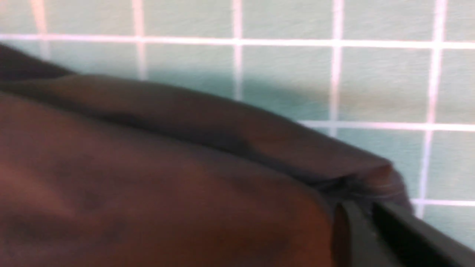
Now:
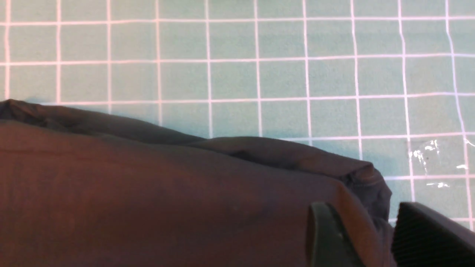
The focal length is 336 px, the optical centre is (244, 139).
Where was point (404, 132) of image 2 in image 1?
out of view
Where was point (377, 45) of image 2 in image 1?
out of view
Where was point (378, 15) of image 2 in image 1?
out of view
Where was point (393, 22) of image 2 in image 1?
out of view
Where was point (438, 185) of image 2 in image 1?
out of view
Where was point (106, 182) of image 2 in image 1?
out of view
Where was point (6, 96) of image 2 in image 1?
out of view
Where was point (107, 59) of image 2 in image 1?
out of view
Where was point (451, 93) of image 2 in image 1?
out of view
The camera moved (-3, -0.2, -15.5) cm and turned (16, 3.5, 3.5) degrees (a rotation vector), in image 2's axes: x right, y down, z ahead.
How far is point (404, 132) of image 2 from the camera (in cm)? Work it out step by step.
Same point in image 1: out of view, so can't triangulate
Depth ≈ 32.1 cm
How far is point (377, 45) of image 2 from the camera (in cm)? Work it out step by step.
Same point in image 1: out of view, so can't triangulate
Depth ≈ 32.7 cm
